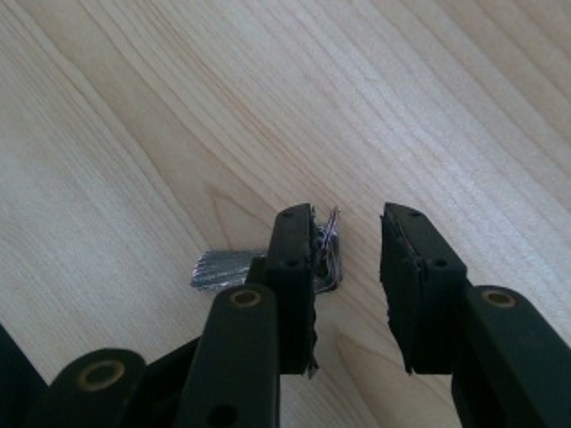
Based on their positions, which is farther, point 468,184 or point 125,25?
point 125,25

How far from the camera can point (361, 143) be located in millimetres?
144

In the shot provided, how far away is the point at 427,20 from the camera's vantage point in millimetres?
141

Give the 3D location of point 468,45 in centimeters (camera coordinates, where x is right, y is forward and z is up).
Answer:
(6.8, 13.9, 6.3)

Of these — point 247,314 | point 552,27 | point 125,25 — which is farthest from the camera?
point 125,25

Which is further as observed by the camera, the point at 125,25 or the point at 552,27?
the point at 125,25

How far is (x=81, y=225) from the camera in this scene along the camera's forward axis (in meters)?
0.160

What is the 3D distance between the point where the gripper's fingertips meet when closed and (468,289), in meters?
0.044

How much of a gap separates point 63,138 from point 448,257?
0.155 meters

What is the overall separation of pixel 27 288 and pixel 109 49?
101 millimetres

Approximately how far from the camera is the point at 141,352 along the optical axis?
0.508ft

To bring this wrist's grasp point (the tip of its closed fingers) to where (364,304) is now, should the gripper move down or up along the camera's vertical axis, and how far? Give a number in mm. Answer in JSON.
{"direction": "down", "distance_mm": 27}

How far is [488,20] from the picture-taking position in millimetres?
138

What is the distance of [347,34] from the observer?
0.478ft

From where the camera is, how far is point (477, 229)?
0.448 ft

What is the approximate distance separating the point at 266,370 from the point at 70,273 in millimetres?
134

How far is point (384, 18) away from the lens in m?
0.144

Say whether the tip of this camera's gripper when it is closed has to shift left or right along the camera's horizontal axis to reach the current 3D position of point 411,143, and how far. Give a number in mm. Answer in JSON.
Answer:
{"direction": "right", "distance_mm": 29}

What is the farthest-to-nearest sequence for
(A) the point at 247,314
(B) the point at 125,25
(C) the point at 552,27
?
(B) the point at 125,25 → (C) the point at 552,27 → (A) the point at 247,314

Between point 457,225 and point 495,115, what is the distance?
0.043m

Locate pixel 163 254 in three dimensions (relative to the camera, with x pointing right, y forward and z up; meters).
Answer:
(-0.047, 0.155, -0.016)

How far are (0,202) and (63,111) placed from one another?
0.045 m

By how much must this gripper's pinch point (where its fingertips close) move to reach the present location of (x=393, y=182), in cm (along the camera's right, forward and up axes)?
(2.3, 3.0, 1.8)

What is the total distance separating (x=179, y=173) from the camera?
15.5cm

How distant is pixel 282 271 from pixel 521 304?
0.044m

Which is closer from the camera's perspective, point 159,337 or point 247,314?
point 247,314

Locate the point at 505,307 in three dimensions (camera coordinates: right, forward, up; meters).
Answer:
(0.039, 0.066, -0.017)
